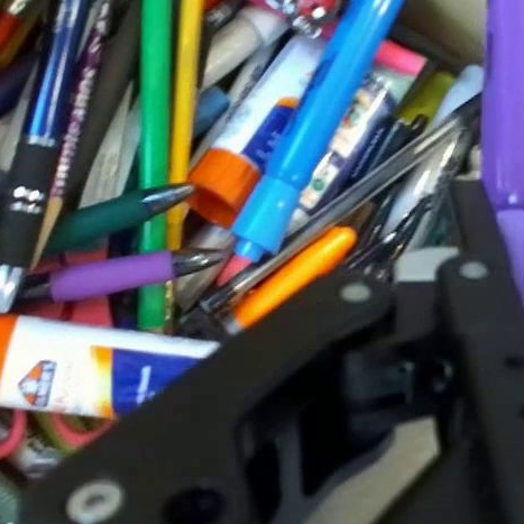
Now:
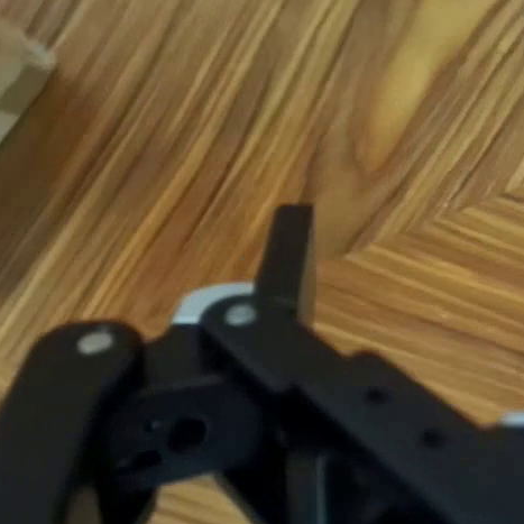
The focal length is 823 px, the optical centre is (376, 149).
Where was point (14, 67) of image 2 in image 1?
out of view
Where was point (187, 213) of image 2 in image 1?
out of view
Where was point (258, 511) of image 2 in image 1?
on the gripper
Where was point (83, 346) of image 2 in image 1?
on the gripper
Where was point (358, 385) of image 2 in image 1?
on the gripper
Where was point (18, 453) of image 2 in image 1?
on the gripper
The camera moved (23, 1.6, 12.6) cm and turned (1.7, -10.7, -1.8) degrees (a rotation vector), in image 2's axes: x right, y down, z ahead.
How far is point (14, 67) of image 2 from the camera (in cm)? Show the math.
Match in image 1: out of view, so can't triangulate
Depth by eye ≈ 21.0 cm
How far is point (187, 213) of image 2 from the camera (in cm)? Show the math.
Match in image 1: out of view, so can't triangulate
Depth by eye ≈ 25.5 cm
